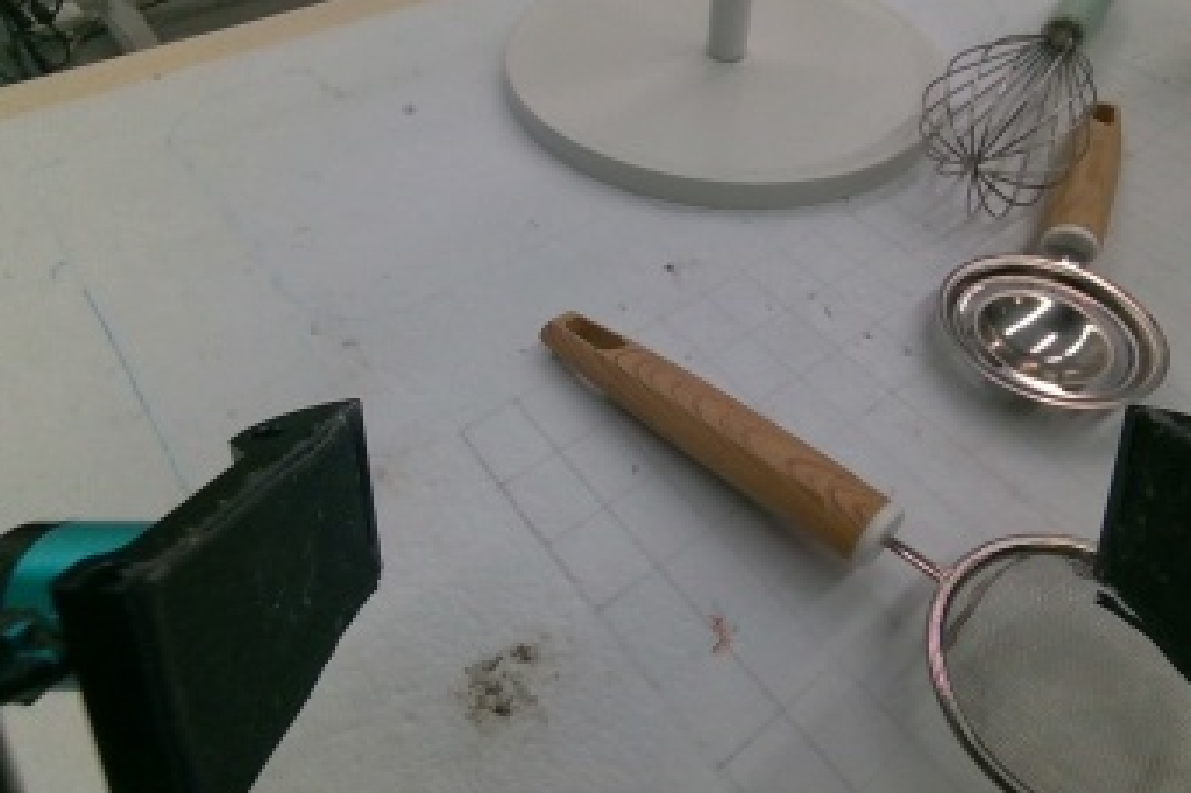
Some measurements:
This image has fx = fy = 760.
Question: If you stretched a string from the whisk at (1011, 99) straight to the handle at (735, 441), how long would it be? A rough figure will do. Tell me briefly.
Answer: Roughly 270 mm.

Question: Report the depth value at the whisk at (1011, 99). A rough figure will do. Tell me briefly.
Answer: 367 mm from the camera.

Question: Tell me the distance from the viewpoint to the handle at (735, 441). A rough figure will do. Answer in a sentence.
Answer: It's 205 mm away.

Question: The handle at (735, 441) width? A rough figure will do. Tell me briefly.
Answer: Roughly 19 mm.

